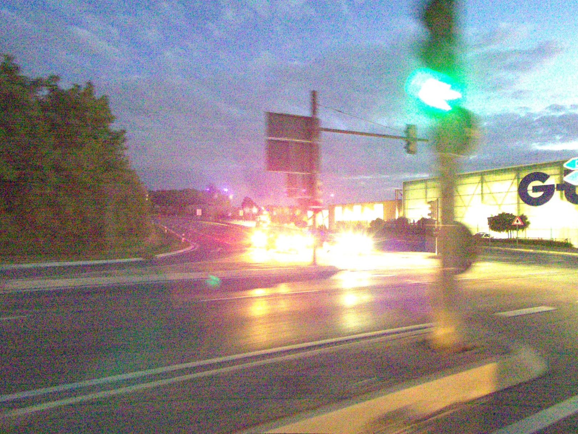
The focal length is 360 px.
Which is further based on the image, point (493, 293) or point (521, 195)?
point (521, 195)

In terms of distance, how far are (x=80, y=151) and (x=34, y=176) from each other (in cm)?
535

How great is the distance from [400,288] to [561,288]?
448 cm

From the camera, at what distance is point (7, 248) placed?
18.9 m

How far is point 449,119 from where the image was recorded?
3.82 metres

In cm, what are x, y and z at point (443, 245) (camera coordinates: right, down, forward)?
(171, 30, 391)

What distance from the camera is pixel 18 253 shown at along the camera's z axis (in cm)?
1903

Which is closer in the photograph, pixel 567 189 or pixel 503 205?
pixel 567 189

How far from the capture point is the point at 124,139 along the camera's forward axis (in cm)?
3318

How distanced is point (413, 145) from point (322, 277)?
9.27 m

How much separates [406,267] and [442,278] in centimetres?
1161

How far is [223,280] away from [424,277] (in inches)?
255

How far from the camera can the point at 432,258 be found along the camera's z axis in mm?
4023

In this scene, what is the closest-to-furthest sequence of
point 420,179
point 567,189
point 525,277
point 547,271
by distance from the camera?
1. point 525,277
2. point 547,271
3. point 567,189
4. point 420,179

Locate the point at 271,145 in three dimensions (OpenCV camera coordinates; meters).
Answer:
(-0.71, -2.78, 14.47)

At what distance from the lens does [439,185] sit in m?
3.96

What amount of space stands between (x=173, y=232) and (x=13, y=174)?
37369 mm

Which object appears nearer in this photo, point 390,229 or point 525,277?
point 525,277

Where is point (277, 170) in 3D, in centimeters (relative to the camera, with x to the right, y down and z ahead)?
(-47, -184, 1456)

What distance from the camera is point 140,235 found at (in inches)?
1540

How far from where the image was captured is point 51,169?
2100cm

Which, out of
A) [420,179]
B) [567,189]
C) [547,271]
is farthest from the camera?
[420,179]

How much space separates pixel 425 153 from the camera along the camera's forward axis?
157 inches
